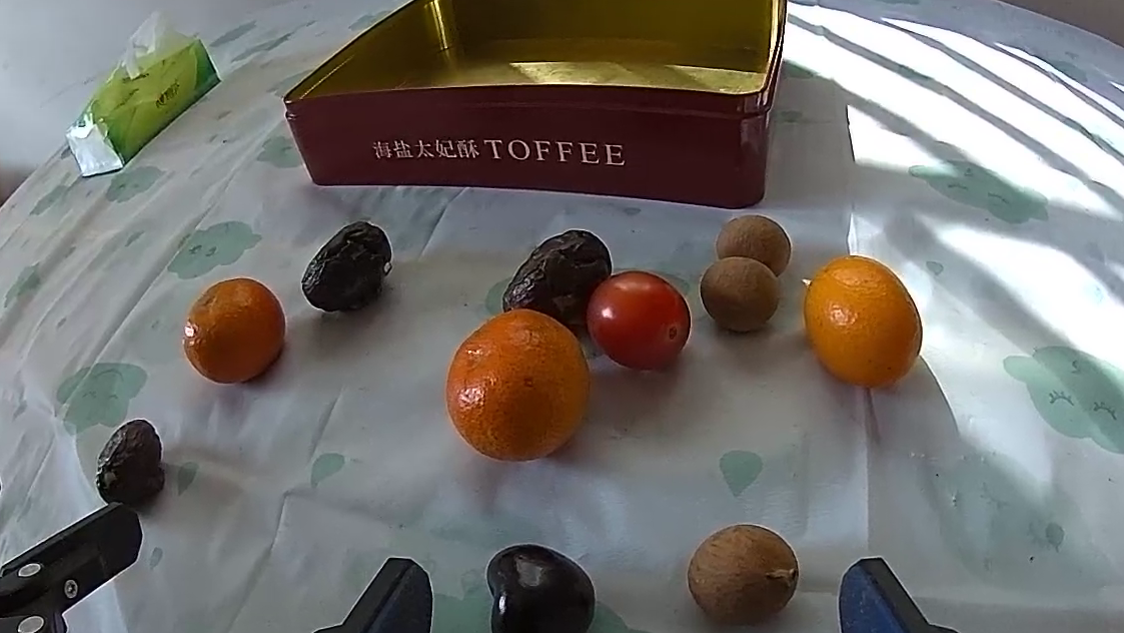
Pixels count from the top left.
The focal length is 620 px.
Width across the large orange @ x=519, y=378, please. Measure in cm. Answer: Probably around 3.9 cm.
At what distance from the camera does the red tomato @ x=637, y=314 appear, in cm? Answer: It's roughly 17.6 cm from the lens.
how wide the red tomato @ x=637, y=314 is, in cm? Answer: I'd say 3.0 cm.
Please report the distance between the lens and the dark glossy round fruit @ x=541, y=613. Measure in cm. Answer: Approximately 13.2 cm.
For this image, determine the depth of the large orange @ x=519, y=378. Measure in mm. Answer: Roughly 153 mm.
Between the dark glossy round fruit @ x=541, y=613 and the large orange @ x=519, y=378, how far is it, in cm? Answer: About 5.8 cm.
